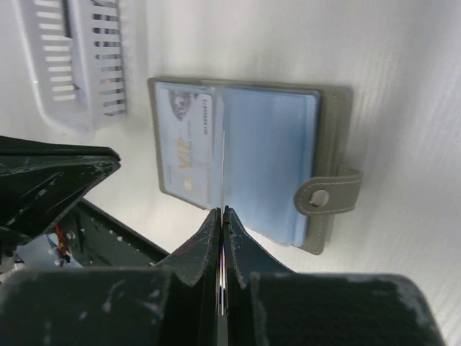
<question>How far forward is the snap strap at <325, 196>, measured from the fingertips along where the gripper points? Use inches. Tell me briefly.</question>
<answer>About 0.3 inches.</answer>
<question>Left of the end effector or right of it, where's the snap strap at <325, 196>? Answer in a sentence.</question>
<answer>For the snap strap at <325, 196>, it's right.</answer>
